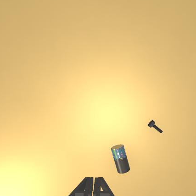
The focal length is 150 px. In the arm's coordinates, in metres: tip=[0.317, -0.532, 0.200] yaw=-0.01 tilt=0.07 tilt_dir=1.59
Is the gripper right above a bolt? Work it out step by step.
Bolt: at (155, 126)
Going straight down, the gripper lands at: (101, 127)
Error right in the image ≈ 0.106 m
Error up in the image ≈ 0.004 m
Image right, in the arm's axes = (cos(yaw), sin(yaw)) = (cos(-0.01), sin(-0.01)) = (1.000, -0.010)
Image up, in the arm's axes = (-sin(yaw), cos(yaw)) = (0.010, 1.000)
Move = error right * image right + error up * image up = 0.106 * (1.000, -0.010) + 0.004 * (0.010, 1.000) = (0.106, 0.003) m
New position = tip + move = (0.317, -0.532) + (0.106, 0.003) = (0.423, -0.529) m
Distance to move = sqrt(0.106^2 + 0.003^2) = 0.106 m
Lined up (within 0.02 m)? 0.106 >= 0.02, so no
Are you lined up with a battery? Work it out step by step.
Battery: at (120, 158)
Going straight down, the gripper lands at: (101, 127)
Error right in the image ≈ 0.037 m
Error up in the image ≈ -0.055 m
Image right, in the arm's axes = (cos(yaw), sin(yaw)) = (cos(-0.01), sin(-0.01)) = (1.000, -0.010)
Image up, in the arm's axes = (-sin(yaw), cos(yaw)) = (0.010, 1.000)
Move = error right * image right + error up * image up = 0.037 * (1.000, -0.010) + (-0.055) * (0.010, 1.000) = (0.036, -0.055) m
New position = tip + move = (0.317, -0.532) + (0.036, -0.055) = (0.353, -0.587) m
Distance to move = sqrt(0.036^2 + (-0.055)^2) = 0.066 m
Lined up (within 0.02 m)? 0.066 >= 0.02, so no
